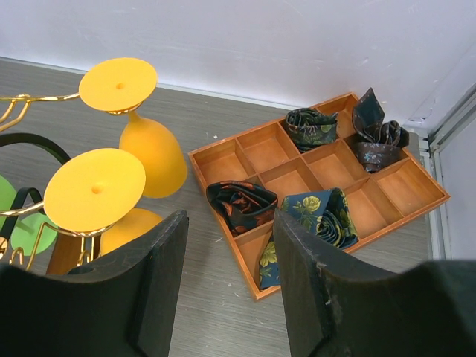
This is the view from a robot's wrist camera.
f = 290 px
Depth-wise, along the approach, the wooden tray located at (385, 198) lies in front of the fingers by one hundred ninety-three millimetres.
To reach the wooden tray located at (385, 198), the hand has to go right.
